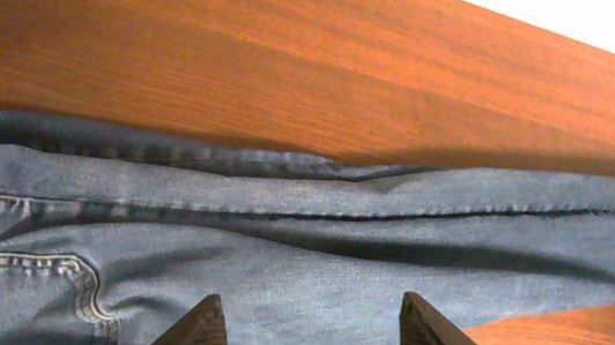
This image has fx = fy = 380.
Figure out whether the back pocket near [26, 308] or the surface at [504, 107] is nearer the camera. the back pocket near [26, 308]
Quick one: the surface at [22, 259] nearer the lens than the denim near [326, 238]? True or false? true
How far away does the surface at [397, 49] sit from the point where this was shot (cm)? 42.4cm
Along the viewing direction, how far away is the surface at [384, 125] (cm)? 39.1cm
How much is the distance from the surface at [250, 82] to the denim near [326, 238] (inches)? 6.6in
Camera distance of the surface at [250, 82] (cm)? 36.7cm
